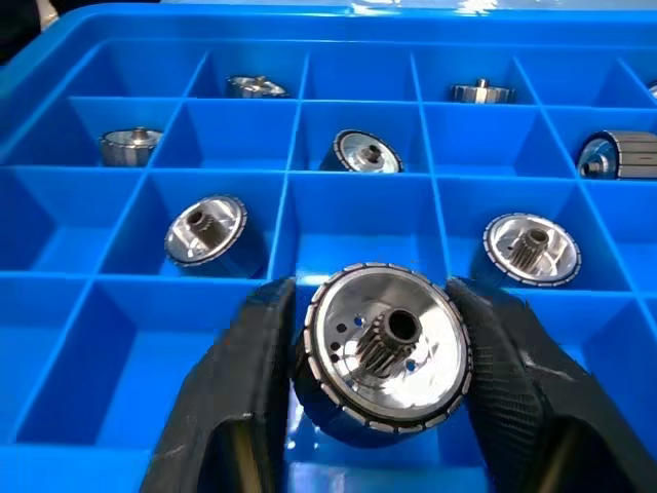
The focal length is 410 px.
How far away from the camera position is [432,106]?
0.176 metres

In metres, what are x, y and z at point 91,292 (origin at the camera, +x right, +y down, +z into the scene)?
(-0.070, 0.014, 0.120)

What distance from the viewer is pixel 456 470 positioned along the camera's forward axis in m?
0.085

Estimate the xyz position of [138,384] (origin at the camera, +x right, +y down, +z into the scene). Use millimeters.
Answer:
(-60, 45, 129)

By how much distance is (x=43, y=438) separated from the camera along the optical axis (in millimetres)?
101

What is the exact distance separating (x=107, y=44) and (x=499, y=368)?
232mm

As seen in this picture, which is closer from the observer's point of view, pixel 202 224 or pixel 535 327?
pixel 535 327

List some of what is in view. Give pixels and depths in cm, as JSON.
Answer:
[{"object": "roller", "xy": [382, 352], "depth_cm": 7.4}]

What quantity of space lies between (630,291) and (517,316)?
0.072 metres

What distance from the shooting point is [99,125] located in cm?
19.0

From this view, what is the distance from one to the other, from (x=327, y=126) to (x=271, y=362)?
140mm

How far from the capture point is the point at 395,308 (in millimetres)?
76

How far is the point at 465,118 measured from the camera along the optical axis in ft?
0.590

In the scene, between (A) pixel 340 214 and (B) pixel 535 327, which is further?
(A) pixel 340 214

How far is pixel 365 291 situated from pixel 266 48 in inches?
6.55

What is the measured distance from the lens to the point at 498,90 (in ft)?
0.637

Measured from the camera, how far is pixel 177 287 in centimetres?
12.4

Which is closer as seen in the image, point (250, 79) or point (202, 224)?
point (202, 224)
